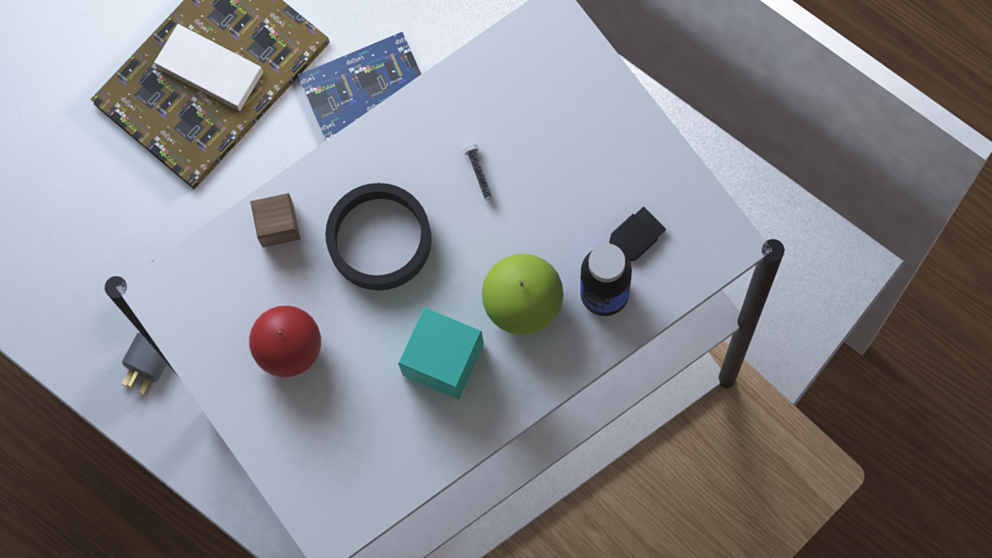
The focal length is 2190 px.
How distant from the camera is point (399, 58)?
2585 millimetres

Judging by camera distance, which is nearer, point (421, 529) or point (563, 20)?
point (563, 20)

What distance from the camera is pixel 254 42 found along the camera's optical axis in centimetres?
258.6

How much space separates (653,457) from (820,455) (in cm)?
18.7

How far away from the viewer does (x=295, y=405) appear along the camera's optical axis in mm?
1908

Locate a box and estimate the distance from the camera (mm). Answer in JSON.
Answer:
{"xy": [208, 67], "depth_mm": 2559}

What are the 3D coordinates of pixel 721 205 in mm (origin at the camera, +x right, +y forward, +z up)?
(200, 1940, 66)

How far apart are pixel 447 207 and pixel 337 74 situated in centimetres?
67.5

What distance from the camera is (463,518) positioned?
216.4 cm

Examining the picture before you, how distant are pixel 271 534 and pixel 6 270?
44.3cm

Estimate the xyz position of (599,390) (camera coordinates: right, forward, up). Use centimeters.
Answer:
(10.4, 219.0, -11.2)

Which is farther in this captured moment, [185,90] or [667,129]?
[185,90]

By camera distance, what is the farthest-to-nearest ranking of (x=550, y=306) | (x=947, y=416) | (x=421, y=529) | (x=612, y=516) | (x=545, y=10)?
(x=947, y=416), (x=612, y=516), (x=421, y=529), (x=545, y=10), (x=550, y=306)

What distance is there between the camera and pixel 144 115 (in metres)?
2.57

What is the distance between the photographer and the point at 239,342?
75.72 inches

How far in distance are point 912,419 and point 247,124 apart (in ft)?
3.87

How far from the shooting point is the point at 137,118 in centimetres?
256.8

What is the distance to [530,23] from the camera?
6.517 feet
